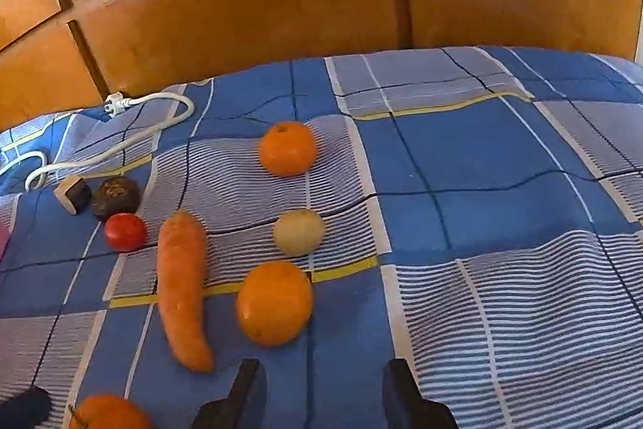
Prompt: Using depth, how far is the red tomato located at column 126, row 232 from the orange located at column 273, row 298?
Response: 13.4 cm

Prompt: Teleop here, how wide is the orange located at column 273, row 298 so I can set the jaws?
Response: 3.5 cm

